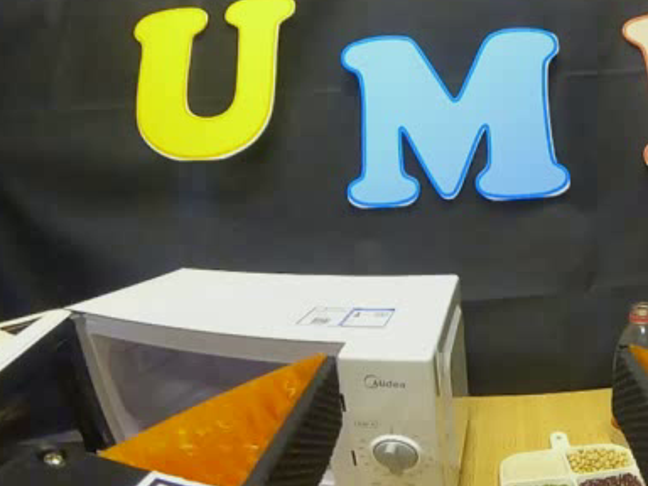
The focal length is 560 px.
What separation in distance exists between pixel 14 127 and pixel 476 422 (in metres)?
1.066

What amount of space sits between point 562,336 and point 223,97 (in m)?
0.710

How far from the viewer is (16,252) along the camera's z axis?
1.038m

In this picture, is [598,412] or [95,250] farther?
[95,250]

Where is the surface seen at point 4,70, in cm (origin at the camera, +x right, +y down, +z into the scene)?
(-75.1, -37.1, 101.4)

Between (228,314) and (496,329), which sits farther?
(496,329)

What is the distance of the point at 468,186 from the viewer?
798mm

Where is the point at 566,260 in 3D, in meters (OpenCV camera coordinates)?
(0.365, 0.041, 0.768)

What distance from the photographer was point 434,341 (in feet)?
1.508

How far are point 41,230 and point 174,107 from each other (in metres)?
0.419

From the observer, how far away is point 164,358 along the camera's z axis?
24.63 inches

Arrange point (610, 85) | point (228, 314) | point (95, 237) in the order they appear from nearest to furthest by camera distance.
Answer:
point (228, 314) < point (610, 85) < point (95, 237)

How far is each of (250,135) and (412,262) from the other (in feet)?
1.145

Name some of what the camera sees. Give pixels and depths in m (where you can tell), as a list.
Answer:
- bottle (640, 328): 0.546 m
- microwave (304, 343)

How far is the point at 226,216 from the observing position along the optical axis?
2.958 feet

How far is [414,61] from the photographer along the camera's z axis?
797 millimetres

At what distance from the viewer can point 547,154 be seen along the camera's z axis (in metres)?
0.759

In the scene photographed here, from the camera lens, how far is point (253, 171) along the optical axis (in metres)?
0.881
